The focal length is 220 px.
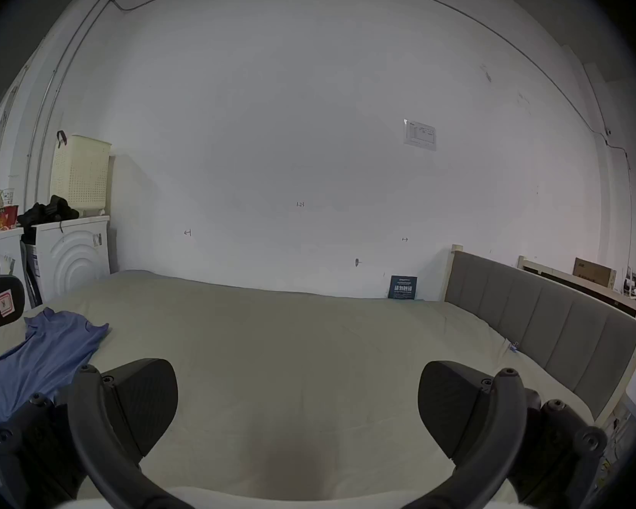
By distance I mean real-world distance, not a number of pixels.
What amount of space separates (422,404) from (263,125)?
4.172ft

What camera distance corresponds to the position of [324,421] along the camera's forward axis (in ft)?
1.21

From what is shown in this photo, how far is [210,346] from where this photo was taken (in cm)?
55.4

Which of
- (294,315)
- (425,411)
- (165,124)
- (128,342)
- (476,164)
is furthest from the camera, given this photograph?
(476,164)

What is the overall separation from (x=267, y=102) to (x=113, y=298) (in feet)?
4.14

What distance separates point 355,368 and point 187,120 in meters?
1.49

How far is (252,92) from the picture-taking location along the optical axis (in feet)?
3.23

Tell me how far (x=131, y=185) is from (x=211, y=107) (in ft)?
2.40

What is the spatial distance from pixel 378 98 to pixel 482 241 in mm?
1128

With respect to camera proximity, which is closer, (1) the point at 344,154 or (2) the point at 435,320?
(2) the point at 435,320

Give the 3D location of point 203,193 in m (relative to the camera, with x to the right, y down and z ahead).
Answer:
(-0.638, -0.344, 1.074)

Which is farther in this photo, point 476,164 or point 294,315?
point 476,164

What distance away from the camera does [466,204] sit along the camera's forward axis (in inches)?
46.22

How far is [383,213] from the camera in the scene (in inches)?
45.55

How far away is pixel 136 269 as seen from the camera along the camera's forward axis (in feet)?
3.67

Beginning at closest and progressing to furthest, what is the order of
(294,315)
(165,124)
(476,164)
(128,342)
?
(128,342)
(294,315)
(165,124)
(476,164)

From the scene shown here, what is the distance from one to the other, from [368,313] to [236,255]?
753 millimetres

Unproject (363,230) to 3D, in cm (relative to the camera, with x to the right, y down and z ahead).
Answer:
(24.9, -13.1, 116.6)

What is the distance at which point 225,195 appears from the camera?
108.6 cm

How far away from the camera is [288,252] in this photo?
1.16 meters

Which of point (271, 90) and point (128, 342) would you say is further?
point (271, 90)

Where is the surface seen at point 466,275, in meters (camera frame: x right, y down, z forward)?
(0.807, 0.114, 1.007)

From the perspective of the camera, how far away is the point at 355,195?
1.13 metres
